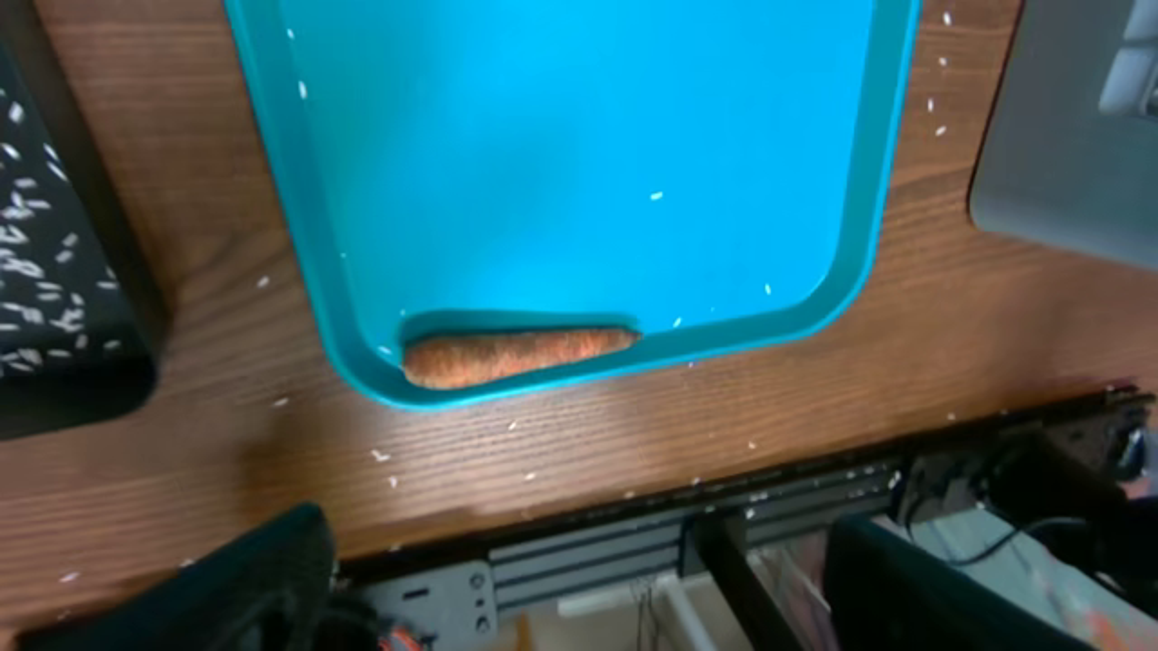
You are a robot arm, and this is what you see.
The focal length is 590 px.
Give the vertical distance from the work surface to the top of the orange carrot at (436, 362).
Its top is 29 mm up.

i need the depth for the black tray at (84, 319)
Around 254 mm.

